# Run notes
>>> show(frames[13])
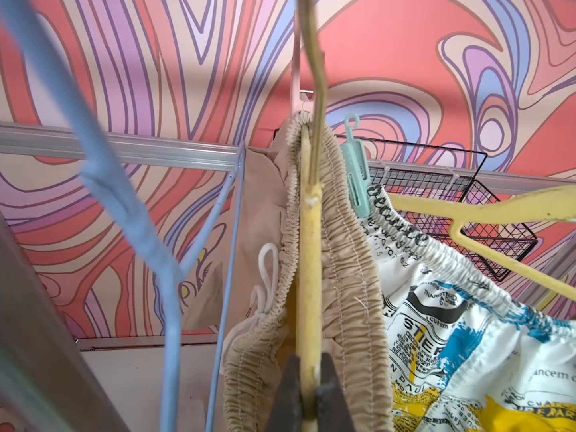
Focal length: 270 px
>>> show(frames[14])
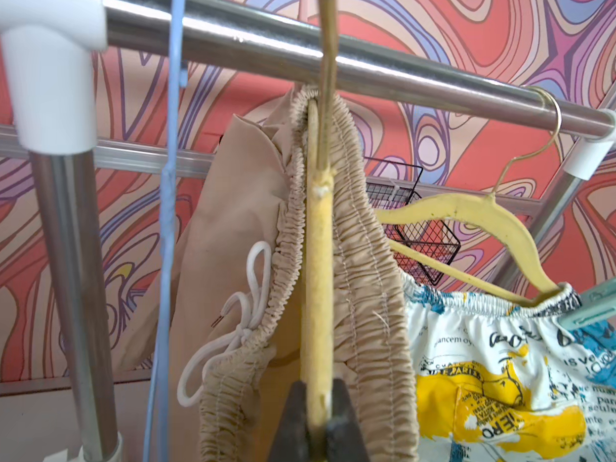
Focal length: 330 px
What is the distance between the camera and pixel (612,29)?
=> 23.3 inches
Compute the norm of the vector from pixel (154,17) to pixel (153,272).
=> 22.6 inches
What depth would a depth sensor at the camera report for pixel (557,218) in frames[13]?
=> 5.3 inches
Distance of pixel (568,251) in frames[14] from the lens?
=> 29.6 inches
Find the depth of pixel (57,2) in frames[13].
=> 13.0 inches
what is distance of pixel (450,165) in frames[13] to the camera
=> 19.4 inches
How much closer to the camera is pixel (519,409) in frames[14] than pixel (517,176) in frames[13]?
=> 9.7 inches
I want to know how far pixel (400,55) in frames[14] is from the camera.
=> 6.0 inches
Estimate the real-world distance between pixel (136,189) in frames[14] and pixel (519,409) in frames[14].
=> 21.1 inches
